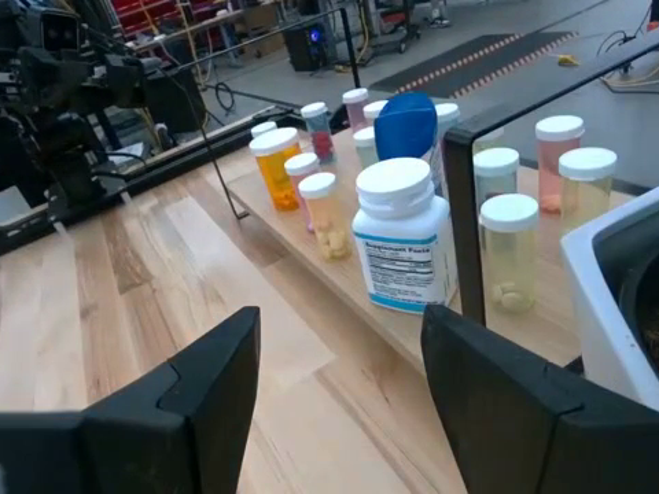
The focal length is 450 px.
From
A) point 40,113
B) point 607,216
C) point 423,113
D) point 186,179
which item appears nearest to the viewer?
point 607,216

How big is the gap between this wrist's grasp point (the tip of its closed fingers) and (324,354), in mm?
216

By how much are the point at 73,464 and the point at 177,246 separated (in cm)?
51.1

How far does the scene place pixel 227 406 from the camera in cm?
7.5

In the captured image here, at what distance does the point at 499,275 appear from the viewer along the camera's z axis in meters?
0.24

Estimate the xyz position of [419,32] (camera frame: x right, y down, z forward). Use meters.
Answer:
(1.104, -2.663, 5.571)

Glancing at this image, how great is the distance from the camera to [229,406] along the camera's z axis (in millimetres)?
77

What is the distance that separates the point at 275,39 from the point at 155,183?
6.04 meters

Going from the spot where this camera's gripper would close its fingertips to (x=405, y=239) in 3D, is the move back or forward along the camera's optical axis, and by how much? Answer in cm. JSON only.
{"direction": "forward", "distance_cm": 12.5}

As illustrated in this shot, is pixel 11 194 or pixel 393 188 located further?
pixel 11 194

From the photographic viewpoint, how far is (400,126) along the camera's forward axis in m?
0.29

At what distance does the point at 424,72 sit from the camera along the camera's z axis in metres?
4.23

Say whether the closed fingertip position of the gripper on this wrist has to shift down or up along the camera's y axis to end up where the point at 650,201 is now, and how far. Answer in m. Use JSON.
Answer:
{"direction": "up", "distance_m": 0.035}

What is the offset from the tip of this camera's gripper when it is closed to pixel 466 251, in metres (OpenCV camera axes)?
(0.054, -0.017, 0.082)

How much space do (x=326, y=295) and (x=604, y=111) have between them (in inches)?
110.75

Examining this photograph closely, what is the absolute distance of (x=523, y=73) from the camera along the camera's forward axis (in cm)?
349.8

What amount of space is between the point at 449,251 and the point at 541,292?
58 millimetres

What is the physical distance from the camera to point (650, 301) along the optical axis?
0.542 ft

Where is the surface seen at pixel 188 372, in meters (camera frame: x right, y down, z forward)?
(-0.022, 0.020, 0.069)

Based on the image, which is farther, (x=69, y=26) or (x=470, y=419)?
(x=69, y=26)

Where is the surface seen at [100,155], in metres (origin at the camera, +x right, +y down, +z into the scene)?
(-0.374, -0.149, 0.699)

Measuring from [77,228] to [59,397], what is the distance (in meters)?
0.38

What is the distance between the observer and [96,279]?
1.642 ft

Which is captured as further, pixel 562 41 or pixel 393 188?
pixel 562 41

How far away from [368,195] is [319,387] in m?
0.14

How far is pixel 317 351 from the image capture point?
32.1 cm

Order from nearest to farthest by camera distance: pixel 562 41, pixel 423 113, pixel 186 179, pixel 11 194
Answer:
pixel 423 113 < pixel 186 179 < pixel 11 194 < pixel 562 41
